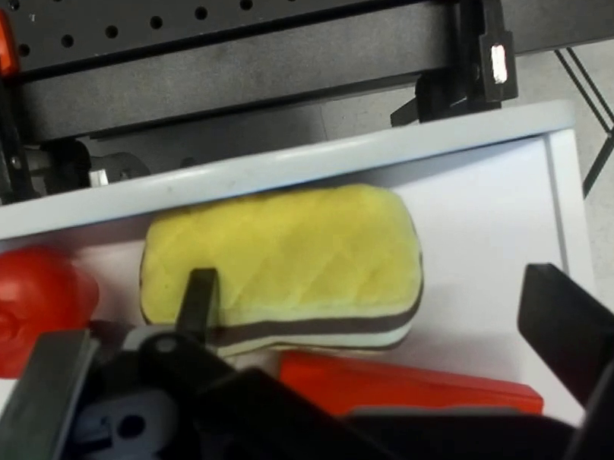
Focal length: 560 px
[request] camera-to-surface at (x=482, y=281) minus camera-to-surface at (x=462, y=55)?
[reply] -4.5in.
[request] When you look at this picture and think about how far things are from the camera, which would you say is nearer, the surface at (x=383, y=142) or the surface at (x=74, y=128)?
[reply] The surface at (x=383, y=142).
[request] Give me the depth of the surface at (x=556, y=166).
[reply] 8.1in.
